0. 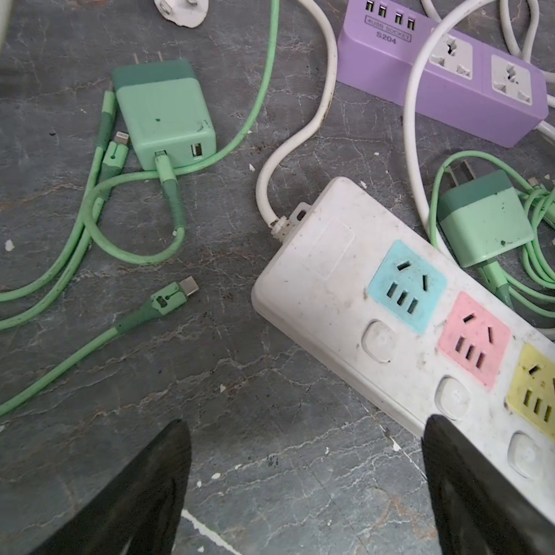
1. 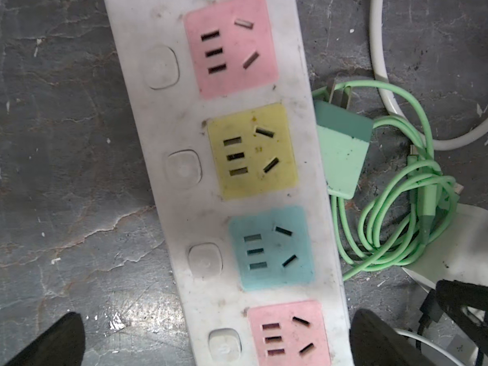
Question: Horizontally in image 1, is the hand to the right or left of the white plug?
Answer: left

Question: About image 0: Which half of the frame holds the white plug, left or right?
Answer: left

